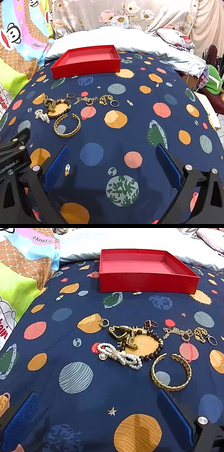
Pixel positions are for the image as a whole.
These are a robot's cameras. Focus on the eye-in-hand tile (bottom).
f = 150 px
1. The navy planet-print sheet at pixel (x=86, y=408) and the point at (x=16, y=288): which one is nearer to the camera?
The navy planet-print sheet at pixel (x=86, y=408) is closer to the camera.
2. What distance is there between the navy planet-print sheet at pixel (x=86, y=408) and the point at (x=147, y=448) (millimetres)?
Best guess: 88 mm.
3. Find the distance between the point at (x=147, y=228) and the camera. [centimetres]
Its depth is about 91.5 cm.
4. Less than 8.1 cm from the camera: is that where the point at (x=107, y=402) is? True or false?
False.
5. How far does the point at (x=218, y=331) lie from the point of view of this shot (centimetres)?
Close to 24.5 cm.
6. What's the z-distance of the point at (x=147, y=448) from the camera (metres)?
I'd say 0.128 m.
